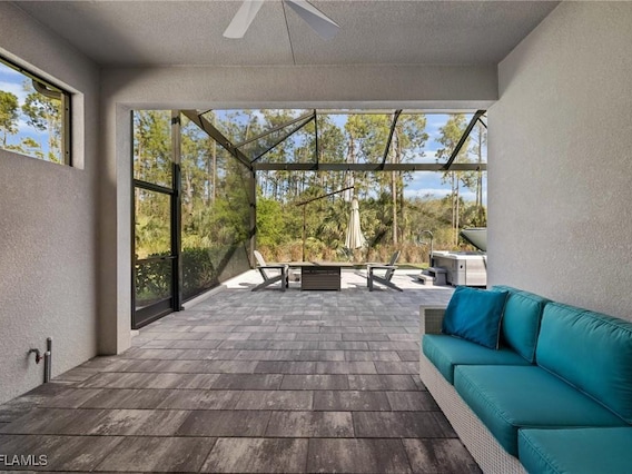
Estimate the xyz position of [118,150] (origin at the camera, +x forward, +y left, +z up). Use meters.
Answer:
(3.41, 1.99, 0.87)

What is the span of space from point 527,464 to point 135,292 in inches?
167

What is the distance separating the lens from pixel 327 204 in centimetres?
1022

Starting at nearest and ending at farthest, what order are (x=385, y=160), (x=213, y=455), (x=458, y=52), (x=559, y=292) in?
(x=213, y=455) → (x=559, y=292) → (x=458, y=52) → (x=385, y=160)

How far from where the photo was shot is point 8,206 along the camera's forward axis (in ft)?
8.12

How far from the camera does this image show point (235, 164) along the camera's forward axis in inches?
324

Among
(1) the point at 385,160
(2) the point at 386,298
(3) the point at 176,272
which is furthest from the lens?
(1) the point at 385,160

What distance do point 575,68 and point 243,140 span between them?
710cm

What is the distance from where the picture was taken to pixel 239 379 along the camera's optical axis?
2841mm

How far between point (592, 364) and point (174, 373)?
3046 millimetres

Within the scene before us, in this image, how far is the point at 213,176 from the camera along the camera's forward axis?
21.9 ft

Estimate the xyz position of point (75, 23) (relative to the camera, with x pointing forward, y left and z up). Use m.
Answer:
(2.71, 1.93, 1.71)

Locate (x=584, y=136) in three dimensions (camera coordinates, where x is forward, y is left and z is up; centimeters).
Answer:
(215, -180, 67)

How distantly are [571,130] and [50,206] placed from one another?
4085 millimetres

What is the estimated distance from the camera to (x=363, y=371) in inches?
117

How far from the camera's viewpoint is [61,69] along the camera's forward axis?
115 inches

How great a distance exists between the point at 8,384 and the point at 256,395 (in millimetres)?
1801

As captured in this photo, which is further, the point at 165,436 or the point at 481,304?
the point at 481,304

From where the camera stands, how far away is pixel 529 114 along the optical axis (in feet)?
9.04

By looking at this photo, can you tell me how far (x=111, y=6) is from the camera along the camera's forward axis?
2482 mm

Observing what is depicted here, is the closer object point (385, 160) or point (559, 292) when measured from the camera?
point (559, 292)

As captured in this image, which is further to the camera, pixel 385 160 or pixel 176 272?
pixel 385 160

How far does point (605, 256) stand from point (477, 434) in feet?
4.42
